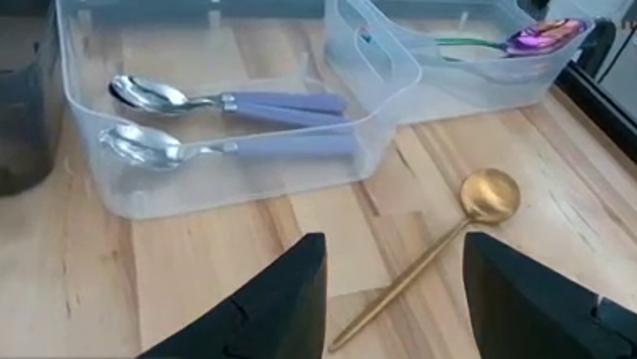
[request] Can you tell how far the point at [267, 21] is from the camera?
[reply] 48.1 centimeters.
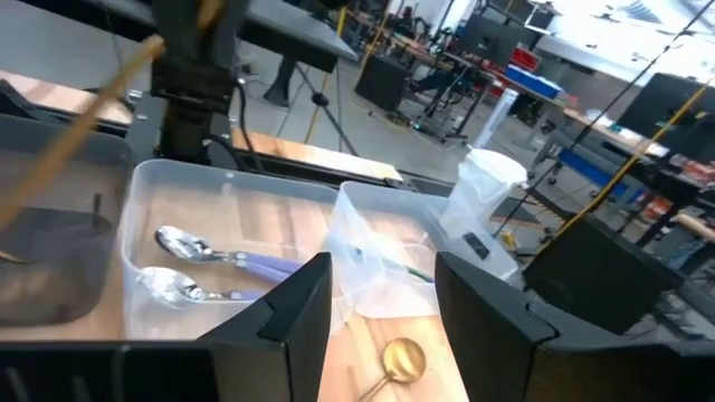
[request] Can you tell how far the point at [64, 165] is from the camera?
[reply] 35.7 centimeters.
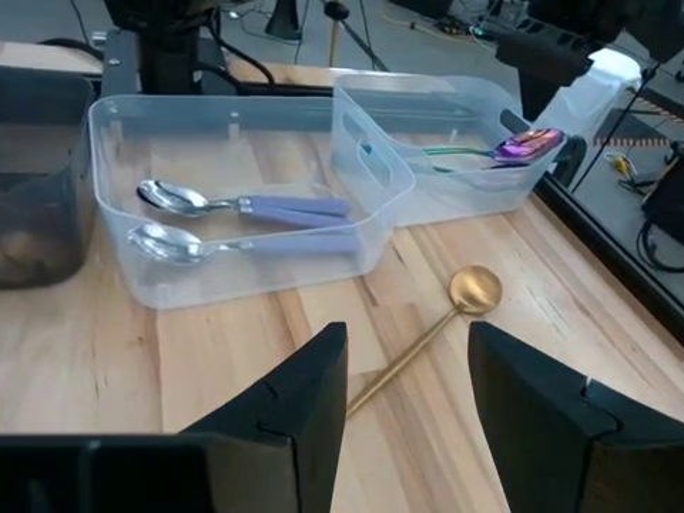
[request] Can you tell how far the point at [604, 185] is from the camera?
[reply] 235.9 centimeters.
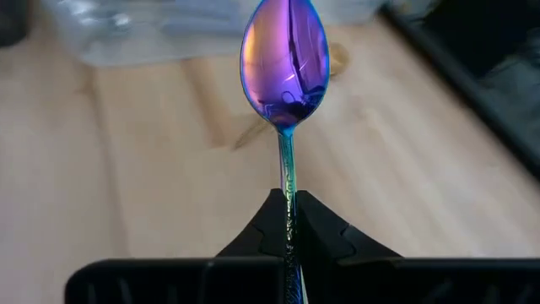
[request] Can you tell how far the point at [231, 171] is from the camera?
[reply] 20.2 centimeters.
